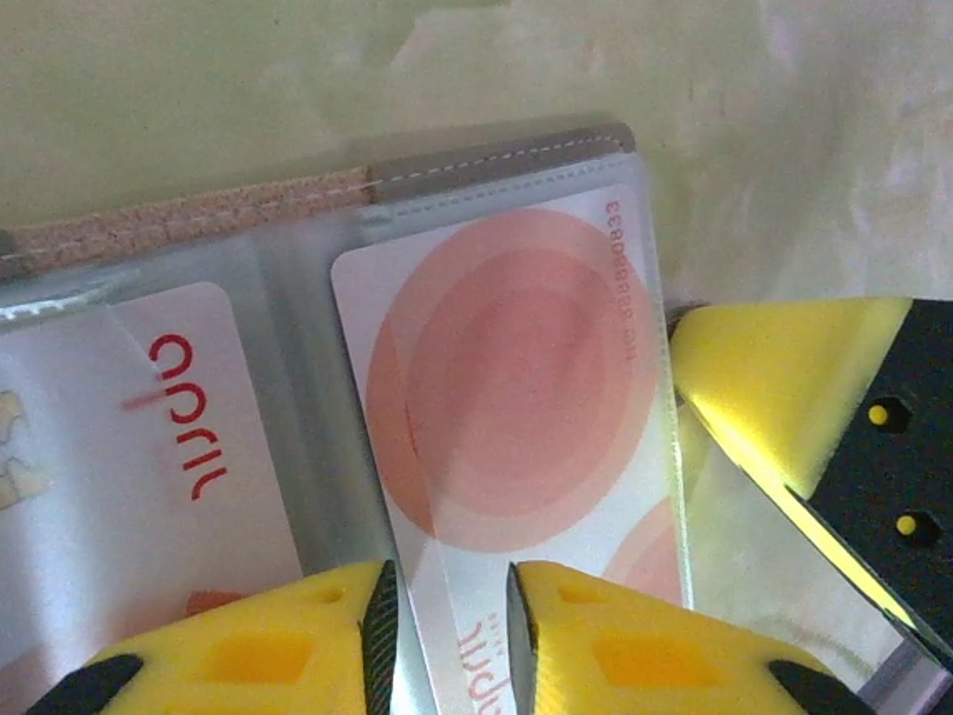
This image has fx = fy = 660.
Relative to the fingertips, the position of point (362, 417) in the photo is higher.
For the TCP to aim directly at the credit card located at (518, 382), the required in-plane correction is 0.4 inches to the right and 0.7 inches up.
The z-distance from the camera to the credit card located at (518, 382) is 4.0 inches.
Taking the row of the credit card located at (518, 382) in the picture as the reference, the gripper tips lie below it.
